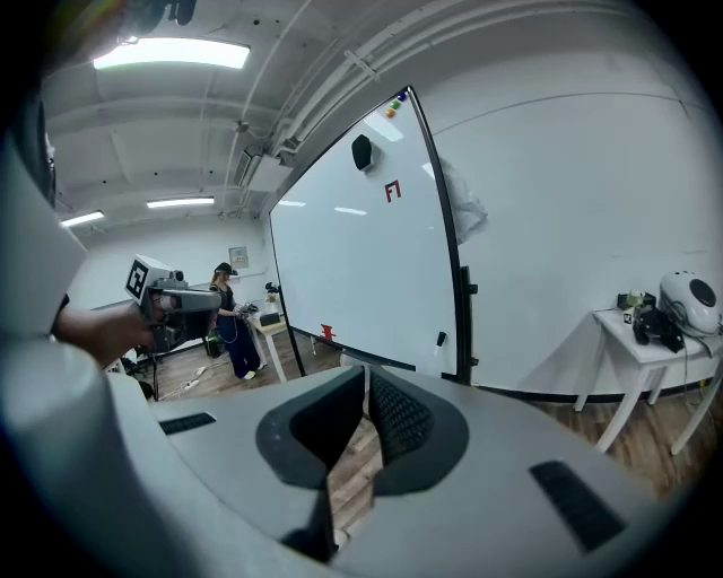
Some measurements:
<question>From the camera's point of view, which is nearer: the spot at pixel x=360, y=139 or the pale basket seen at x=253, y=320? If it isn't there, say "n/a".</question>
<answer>n/a</answer>
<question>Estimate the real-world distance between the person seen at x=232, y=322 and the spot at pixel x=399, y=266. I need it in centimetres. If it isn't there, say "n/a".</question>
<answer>225.9</answer>
